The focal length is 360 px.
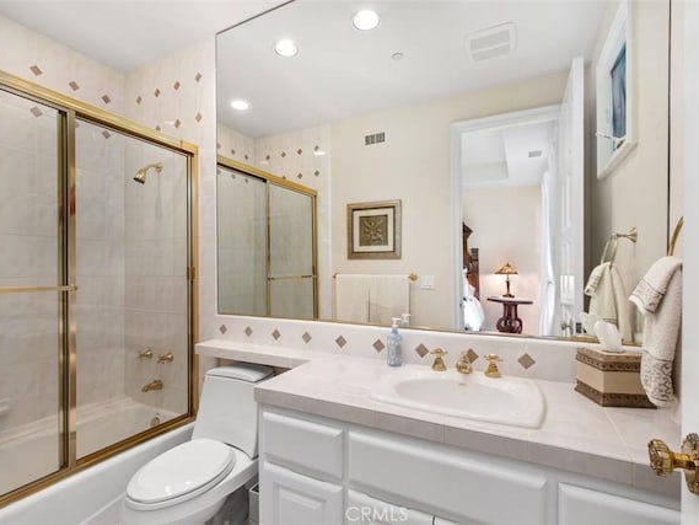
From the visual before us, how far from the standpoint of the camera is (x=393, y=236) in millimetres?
1523

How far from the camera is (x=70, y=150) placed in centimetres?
157

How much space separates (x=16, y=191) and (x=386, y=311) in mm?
1868

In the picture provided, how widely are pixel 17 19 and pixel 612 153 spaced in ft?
9.10

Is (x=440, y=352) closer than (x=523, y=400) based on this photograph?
No

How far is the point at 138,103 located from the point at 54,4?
62cm

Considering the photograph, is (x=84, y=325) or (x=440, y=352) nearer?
(x=440, y=352)

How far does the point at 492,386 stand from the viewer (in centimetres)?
120

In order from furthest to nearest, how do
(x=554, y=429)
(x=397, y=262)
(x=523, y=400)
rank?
(x=397, y=262) → (x=523, y=400) → (x=554, y=429)

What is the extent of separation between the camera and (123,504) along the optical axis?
120 cm

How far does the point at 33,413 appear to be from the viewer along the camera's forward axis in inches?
66.5

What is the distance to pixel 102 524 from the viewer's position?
146 centimetres

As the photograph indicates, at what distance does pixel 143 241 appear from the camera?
2029 millimetres

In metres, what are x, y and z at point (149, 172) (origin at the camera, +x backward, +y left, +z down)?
(-1.94, 1.11, -0.50)

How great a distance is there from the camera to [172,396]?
1960mm

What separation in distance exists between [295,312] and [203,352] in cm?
52

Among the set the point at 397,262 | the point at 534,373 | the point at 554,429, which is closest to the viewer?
the point at 554,429

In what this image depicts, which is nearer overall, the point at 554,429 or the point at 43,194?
the point at 554,429

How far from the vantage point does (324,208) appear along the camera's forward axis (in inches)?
66.0

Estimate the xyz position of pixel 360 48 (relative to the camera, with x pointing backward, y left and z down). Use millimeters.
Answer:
(-1588, -48, -954)

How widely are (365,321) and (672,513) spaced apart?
1.05 m

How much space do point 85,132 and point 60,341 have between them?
0.98m

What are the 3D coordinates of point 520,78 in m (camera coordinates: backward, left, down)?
(-1.31, -0.62, -0.67)
